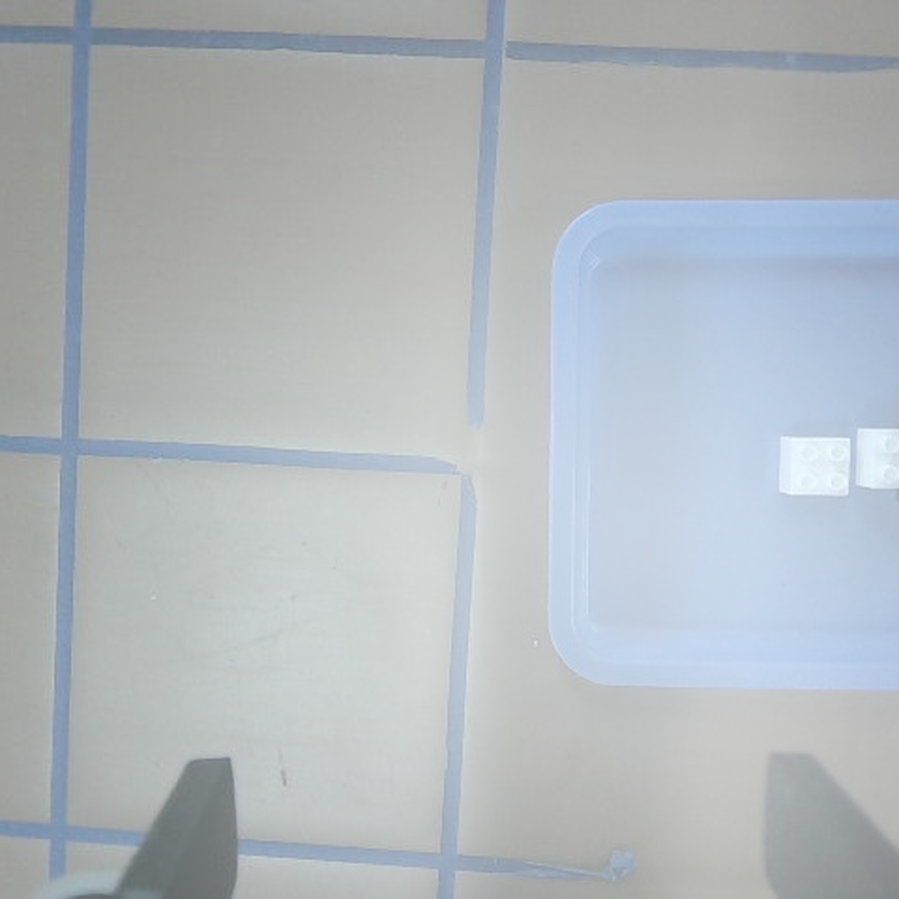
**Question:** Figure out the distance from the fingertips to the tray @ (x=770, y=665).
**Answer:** Around 14.5 in.

